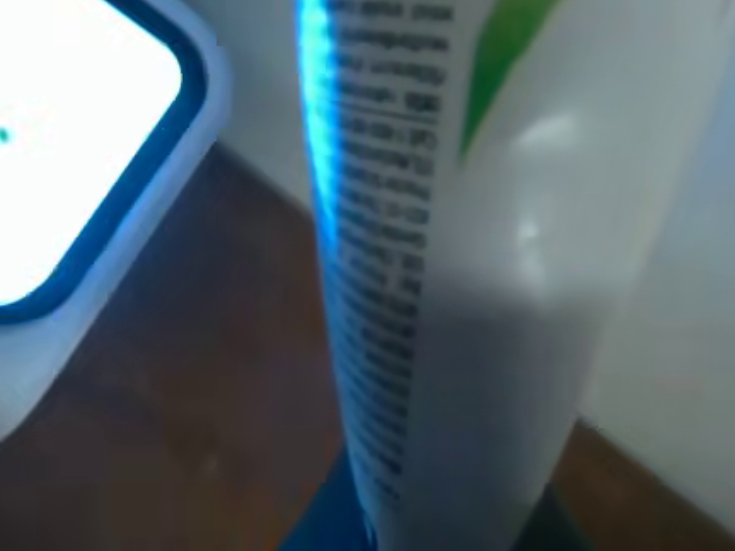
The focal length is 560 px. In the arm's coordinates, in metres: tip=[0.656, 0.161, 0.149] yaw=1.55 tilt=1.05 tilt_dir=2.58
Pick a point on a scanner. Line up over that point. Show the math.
Scanner: pixel (28, 161)
Where the gripper would land: (155, 463)
Error right in the picture ~ -0.065 m
Error up in the picture ~ 0.065 m
Picture right, in the arm's axes = (cos(yaw), sin(yaw)) = (cos(1.55), sin(1.55)) = (0.021, 1.000)
Picture up, in the arm's axes = (-sin(yaw), cos(yaw)) = (-1.000, 0.021)
Move = error right * picture right + error up * picture up = -0.065 * (0.021, 1.000) + 0.065 * (-1.000, 0.021) = (-0.066, -0.064) m
New position = tip + move = (0.656, 0.161) + (-0.066, -0.064) = (0.590, 0.097) m
Length of the move = sqrt((-0.066)**2 + (-0.064)**2) = 0.092 m
Already lined up (within 0.02 m)? 0.092 >= 0.02, so no
